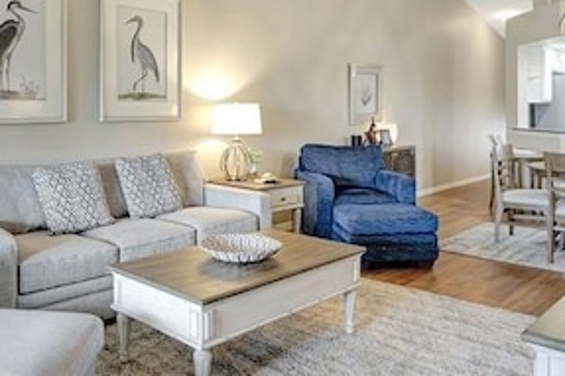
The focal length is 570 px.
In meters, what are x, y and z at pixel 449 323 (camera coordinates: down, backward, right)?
(0.74, -3.45, 0.92)

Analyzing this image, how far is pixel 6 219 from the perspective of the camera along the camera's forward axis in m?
3.30

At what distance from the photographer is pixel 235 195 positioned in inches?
166

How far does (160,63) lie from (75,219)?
5.11 ft

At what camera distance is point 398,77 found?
732 cm

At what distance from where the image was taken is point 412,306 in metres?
3.72

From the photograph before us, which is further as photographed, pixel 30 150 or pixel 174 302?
pixel 30 150

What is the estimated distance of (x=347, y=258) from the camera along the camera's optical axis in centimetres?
308

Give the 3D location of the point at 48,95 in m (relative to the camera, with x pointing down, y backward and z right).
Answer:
(-0.64, -3.70, -1.62)

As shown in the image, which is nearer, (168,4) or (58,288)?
(58,288)

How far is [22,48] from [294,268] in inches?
91.2

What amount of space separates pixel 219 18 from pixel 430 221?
244 centimetres

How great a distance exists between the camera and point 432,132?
8166 millimetres

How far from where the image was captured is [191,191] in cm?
439

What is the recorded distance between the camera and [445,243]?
214 inches

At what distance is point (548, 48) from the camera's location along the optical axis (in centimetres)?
840

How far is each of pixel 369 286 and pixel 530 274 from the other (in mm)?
1303

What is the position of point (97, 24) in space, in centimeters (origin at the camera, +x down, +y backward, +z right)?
(-121, -395, -138)

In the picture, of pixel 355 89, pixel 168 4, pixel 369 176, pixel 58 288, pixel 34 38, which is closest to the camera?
pixel 58 288

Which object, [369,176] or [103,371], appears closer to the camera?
[103,371]

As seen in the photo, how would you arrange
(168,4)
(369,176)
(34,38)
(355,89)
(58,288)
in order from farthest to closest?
(355,89) > (369,176) > (168,4) > (34,38) > (58,288)

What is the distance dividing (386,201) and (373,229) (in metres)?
0.58

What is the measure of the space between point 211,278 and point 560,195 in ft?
11.3
